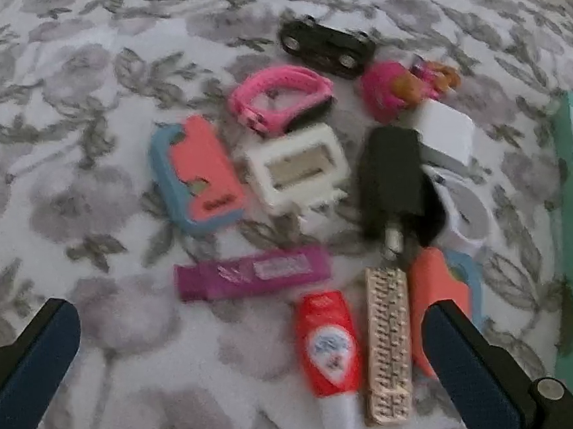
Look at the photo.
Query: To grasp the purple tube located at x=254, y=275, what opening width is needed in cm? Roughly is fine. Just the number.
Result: 2
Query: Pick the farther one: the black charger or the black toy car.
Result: black toy car
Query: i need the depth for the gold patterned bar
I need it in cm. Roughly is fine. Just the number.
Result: 18
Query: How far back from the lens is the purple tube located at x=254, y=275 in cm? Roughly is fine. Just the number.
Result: 21
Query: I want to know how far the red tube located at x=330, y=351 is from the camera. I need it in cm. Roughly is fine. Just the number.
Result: 18
